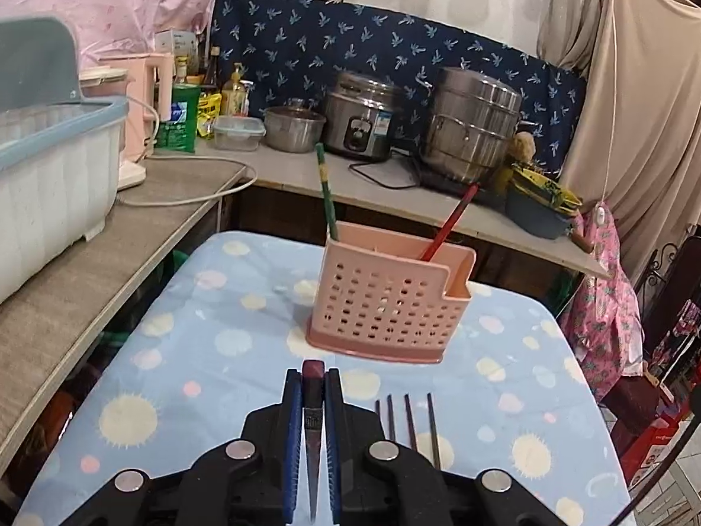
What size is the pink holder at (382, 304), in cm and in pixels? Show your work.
Real size ≈ 15.8 cm
Edge pixels: (379, 359), (404, 235)
Apparent size = √((404 - 379)² + (359 - 235)²) = 126 px
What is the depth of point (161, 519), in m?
0.058
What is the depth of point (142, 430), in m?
0.309
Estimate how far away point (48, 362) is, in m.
0.271
